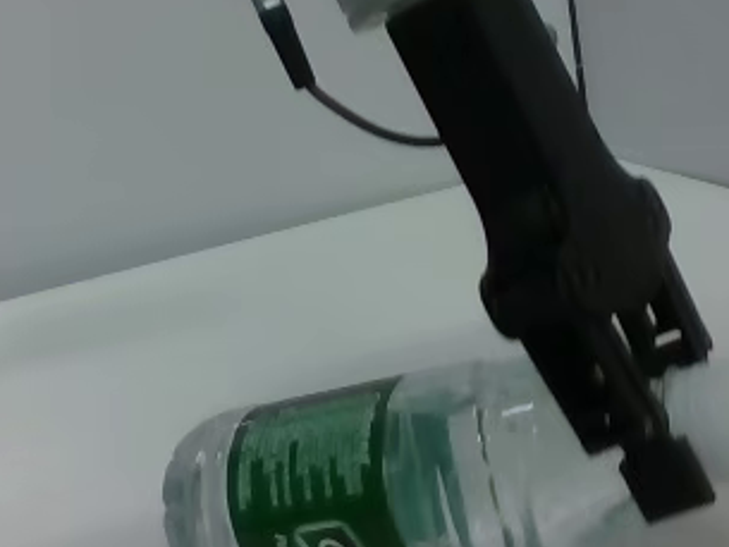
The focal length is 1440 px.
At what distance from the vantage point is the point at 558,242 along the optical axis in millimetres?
352

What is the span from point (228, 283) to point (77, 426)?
188mm

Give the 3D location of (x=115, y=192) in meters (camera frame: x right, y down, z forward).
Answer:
(-0.150, -0.049, 0.872)

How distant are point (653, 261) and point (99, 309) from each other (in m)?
0.487

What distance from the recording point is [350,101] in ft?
2.965

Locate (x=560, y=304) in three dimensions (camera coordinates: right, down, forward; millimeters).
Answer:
(48, 8, 353)

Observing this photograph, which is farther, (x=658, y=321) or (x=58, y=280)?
(x=58, y=280)

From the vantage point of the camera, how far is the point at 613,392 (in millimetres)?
356

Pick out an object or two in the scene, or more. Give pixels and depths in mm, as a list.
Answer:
- bottle [393, 498]: 399 mm

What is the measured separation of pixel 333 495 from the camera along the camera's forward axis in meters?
0.408

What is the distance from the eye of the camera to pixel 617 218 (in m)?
0.358

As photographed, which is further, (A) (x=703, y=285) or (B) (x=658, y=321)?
(A) (x=703, y=285)

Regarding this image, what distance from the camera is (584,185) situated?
1.160 feet

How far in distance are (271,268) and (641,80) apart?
0.261 m

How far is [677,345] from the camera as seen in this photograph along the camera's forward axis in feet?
1.239

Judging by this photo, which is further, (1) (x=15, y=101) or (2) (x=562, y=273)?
(1) (x=15, y=101)

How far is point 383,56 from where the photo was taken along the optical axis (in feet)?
2.967

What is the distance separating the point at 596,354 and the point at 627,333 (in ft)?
0.056
